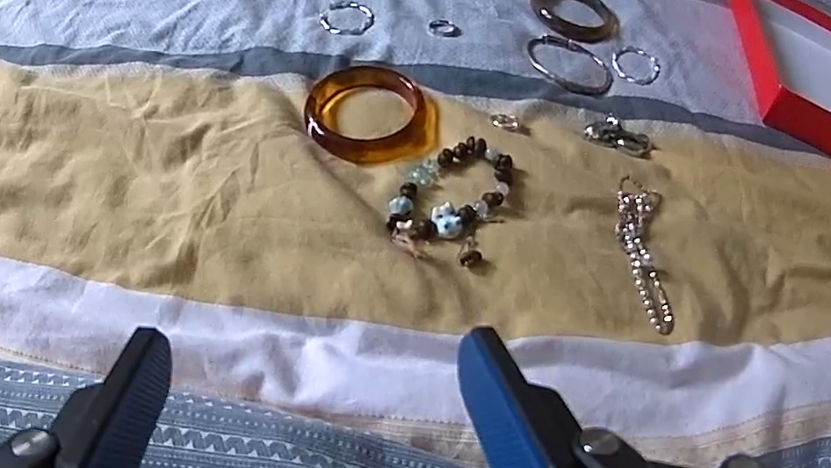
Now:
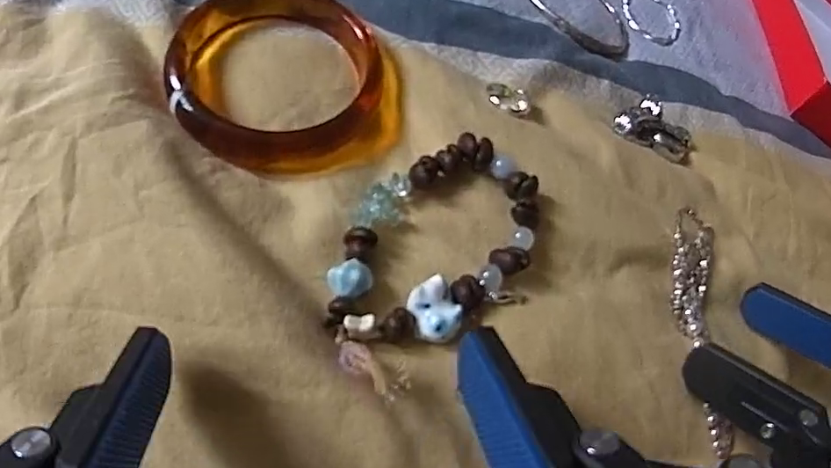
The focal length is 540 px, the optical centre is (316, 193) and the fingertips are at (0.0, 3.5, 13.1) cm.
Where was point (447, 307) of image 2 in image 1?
[452, 216]
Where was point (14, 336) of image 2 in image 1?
[222, 231]
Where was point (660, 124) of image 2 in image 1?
[622, 133]
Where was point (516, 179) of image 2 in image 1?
[497, 157]
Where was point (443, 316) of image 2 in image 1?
[449, 220]
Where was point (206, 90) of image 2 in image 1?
[328, 122]
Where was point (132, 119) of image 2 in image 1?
[288, 134]
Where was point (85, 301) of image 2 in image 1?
[263, 214]
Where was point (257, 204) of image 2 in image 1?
[354, 176]
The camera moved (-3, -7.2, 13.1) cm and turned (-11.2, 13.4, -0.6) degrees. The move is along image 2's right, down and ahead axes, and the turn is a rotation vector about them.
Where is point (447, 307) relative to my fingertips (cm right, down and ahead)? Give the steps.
In image 1: (452, 216)
Lens distortion: small
Without the rotation = (452, 216) rotated by (11.2, -13.4, 0.6) degrees = (324, 111)
Disparity in y = 111 - 307 = -196 px
Pixels from centre = 111 - 193 = -82 px
Depth = (focal length * move down - pixels from centre * move ahead) / disparity = (540 * (-7.2) - (-82) * 13.1) / (-196) = (-3888 - (-1074.2)) / (-196) = -2813.8 / (-196) = 14.4 cm
Right of the camera ~ 3.6 cm
Down from the camera ~ 3.2 cm
From the fingertips = (right, down, depth) - fingertips = (3.6, 3.2, 14.4) - (0.0, 3.5, 13.1) = (3.6, -0.3, 1.3) cm
Would closing now pinch that exact spot? maybe
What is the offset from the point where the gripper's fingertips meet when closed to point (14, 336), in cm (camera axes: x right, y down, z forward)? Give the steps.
In image 1: (222, 231)
Lens distortion: too large to triangulate
Depth ~ 12.5 cm
Right of the camera ~ -8.1 cm
Down from the camera ~ 3.8 cm
From the fingertips = (right, down, depth) - fingertips = (-8.1, 3.8, 12.5) - (0.0, 3.5, 13.1) = (-8.1, 0.3, -0.6) cm
Would closing now pinch that exact spot? no
